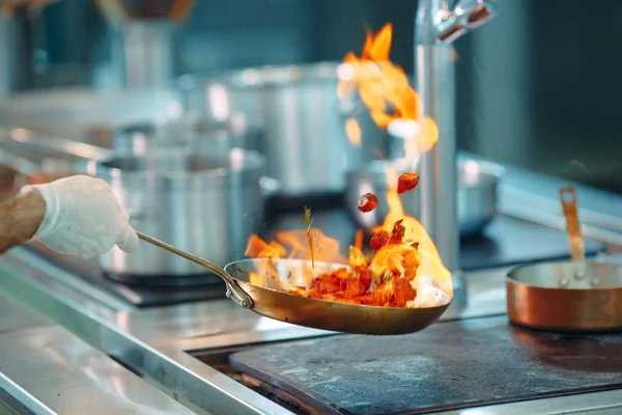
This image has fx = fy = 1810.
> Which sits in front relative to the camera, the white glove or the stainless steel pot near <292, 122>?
The white glove.
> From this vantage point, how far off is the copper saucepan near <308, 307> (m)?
2.14 m.
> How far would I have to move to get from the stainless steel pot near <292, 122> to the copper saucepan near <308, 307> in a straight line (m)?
1.14 m.
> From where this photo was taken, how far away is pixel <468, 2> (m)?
2.39 m.
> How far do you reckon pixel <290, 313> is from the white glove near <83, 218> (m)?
0.27 m.
